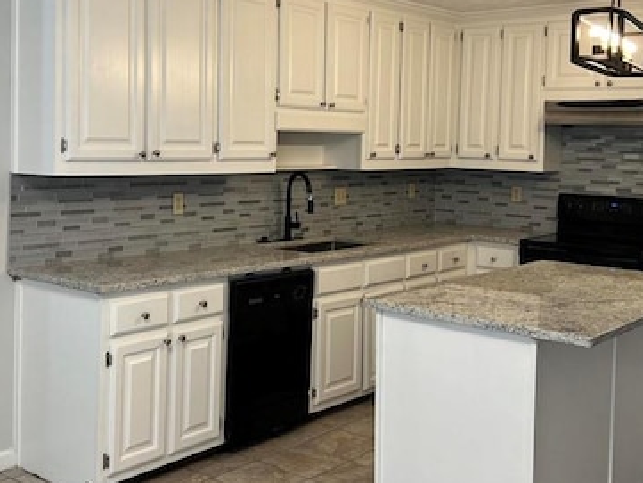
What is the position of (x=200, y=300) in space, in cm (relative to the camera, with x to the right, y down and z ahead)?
(-52, 25, 367)

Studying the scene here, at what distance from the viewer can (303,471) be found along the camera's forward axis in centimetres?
380

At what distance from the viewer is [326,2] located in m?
4.58

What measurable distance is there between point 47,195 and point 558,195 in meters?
3.43

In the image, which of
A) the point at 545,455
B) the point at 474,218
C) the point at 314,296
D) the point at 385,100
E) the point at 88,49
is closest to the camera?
the point at 545,455

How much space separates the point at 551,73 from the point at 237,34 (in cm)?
221

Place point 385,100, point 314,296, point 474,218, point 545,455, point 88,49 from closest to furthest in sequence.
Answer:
point 545,455
point 88,49
point 314,296
point 385,100
point 474,218

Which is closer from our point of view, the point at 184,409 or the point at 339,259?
the point at 184,409

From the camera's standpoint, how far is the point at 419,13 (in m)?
5.27

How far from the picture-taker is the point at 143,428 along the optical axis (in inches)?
138

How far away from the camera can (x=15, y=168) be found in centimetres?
353

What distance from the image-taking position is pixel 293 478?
372cm

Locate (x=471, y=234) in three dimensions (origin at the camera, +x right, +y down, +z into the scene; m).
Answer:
(0.97, -0.05, 5.57)

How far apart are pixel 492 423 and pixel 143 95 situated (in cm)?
200

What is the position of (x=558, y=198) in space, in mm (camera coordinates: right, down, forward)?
(1564, -289, 5684)

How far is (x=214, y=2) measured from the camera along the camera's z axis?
12.9ft

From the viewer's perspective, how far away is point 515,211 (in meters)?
5.91

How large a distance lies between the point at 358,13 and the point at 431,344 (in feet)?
8.23

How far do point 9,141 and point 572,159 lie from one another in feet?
12.0

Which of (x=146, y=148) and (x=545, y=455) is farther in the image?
(x=146, y=148)

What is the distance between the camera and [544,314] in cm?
286

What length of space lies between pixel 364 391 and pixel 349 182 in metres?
1.39

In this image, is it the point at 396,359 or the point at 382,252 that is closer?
the point at 396,359
